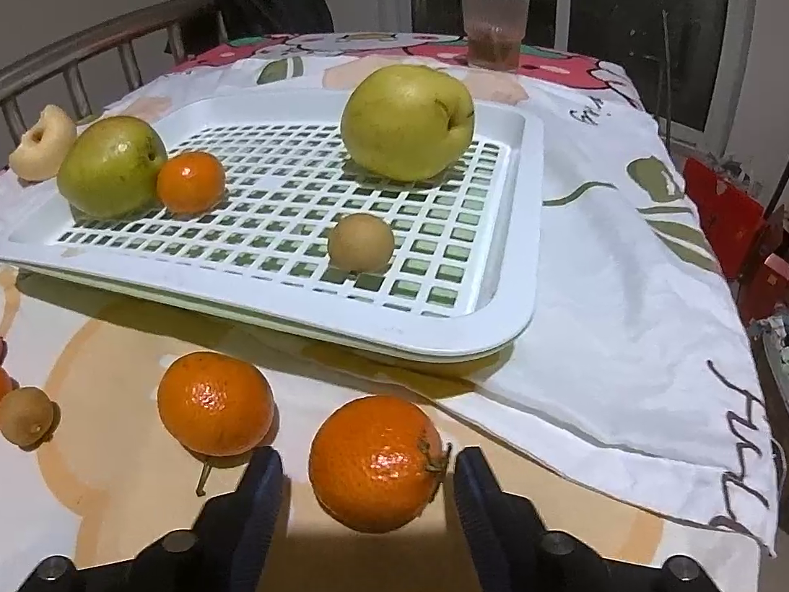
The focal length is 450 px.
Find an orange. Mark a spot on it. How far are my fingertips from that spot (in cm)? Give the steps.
Where the fingertips would meet: at (366, 465), depth ≈ 12.9 cm
Orange: at (376, 455), depth ≈ 11.3 cm
Forward = object depth - fingertip depth = 11.3 - 12.9 = -1.6 cm
Right of the fingertips ≈ 0.2 cm
Down from the fingertips ≈ -0.7 cm
Straight-line distance = √(forward² + right² + down²) = √((-1.6)² + 0.2² + (-0.7)²) = 1.8 cm
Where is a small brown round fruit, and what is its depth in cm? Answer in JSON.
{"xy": [24, 410], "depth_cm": 14.3}
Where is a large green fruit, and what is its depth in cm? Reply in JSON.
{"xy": [107, 175], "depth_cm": 21.2}
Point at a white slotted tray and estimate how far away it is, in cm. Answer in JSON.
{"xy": [457, 286], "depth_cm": 18.1}
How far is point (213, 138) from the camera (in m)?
0.33
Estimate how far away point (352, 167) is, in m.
0.27
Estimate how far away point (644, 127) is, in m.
0.35
